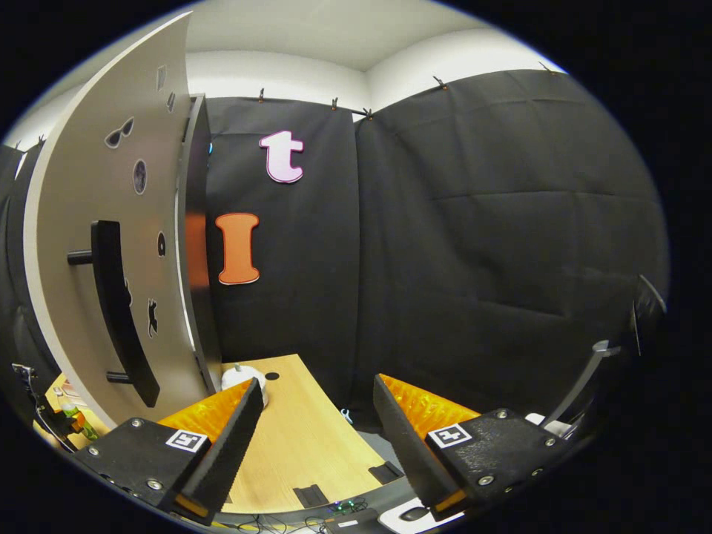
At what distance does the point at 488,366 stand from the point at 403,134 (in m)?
1.12

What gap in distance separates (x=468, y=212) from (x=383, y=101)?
1.65m

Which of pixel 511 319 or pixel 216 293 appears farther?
pixel 216 293

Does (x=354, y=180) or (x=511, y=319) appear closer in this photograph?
(x=511, y=319)

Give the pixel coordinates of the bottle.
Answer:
[69,409]

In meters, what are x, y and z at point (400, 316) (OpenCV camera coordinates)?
(0.201, 0.244, 1.024)

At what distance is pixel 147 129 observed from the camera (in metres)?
0.15

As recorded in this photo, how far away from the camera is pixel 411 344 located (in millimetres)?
960

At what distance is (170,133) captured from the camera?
0.792ft

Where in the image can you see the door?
(90, 222)

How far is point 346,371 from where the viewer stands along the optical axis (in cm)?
127.3

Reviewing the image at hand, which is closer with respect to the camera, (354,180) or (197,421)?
(197,421)

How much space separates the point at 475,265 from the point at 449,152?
1.566 ft

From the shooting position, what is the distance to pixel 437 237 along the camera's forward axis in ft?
2.82

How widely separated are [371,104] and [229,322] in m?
2.27

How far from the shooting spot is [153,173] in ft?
0.70

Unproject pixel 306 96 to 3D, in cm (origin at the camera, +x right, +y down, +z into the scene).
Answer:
(-23.0, -116.6, 106.2)

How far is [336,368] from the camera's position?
4.037 feet

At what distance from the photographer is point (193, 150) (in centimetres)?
36.7

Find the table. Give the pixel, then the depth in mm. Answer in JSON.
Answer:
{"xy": [297, 445], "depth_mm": 443}
